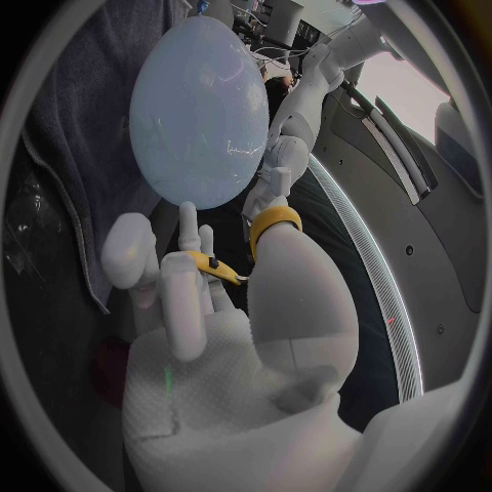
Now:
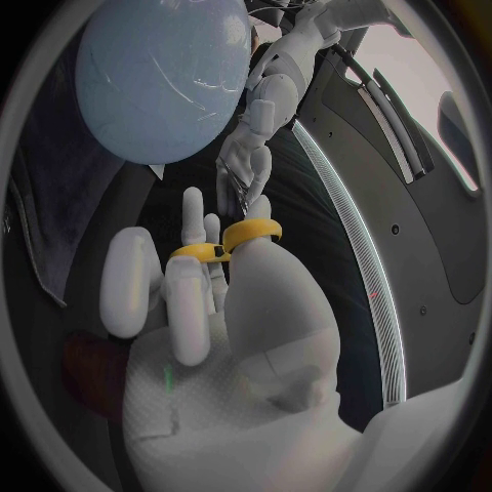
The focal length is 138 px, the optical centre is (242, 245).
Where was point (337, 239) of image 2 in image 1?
[352, 266]
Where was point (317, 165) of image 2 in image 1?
[330, 194]
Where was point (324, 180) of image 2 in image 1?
[337, 209]
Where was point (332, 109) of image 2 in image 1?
[341, 136]
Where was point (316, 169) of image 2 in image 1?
[329, 198]
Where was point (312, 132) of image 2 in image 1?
[323, 162]
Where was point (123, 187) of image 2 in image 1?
[158, 221]
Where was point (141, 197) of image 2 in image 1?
[171, 230]
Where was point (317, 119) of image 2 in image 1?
[327, 148]
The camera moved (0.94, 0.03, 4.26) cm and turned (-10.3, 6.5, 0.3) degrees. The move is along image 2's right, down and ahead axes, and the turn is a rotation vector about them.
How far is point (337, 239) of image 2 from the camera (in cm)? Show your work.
Same point in image 1: (352, 266)
Lens distortion: too large to triangulate
Depth by eye ≈ 117.3 cm
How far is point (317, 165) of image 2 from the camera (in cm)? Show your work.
Same point in image 1: (330, 194)
Lens distortion: too large to triangulate
Depth by eye ≈ 165.4 cm
